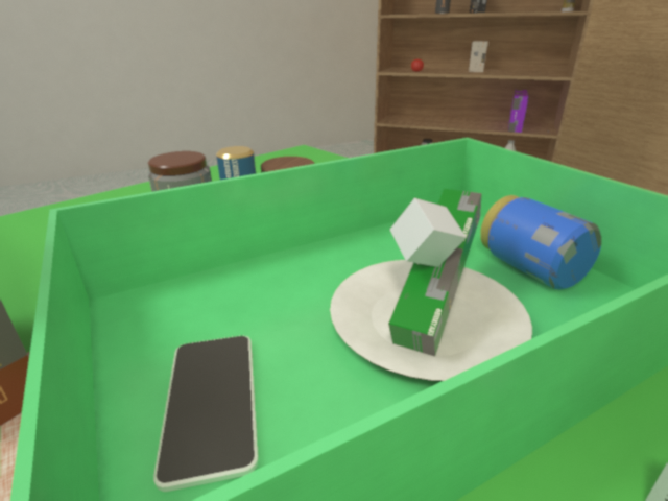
[request] If I'm looking through this camera, how far away is the cube located at column 427, row 233?
[A] 15.1 inches
[B] 21.2 inches
[reply] A
[request] If I'm looking through this camera, how far away is the plate located at column 464, row 336?
[A] 17.0 inches
[B] 7.9 inches
[reply] A
[request] If I'm looking through this camera, how far away is the box located at column 435, row 283?
[A] 16.2 inches
[B] 10.9 inches
[C] 4.9 inches
[D] 7.3 inches
[reply] A
[request] If I'm looking through this camera, how far away is the jar located at column 541, row 240?
[A] 52.2 inches
[B] 31.6 inches
[C] 11.5 inches
[D] 19.1 inches
[reply] D
[request] If I'm looking through this camera, how far away is the spot at pixel column 87, row 486?
[A] 5.0 inches
[B] 22.8 inches
[C] 10.7 inches
[reply] C
[request] If I'm looking through this camera, how far away is the spot at pixel column 466, row 381?
[A] 1.3 inches
[B] 2.5 inches
[C] 4.7 inches
[D] 9.1 inches
[reply] D
[request] Which one is closer up, the spot at pixel column 222, row 483 or the spot at pixel column 111, row 218?
[A] the spot at pixel column 222, row 483
[B] the spot at pixel column 111, row 218
[reply] A
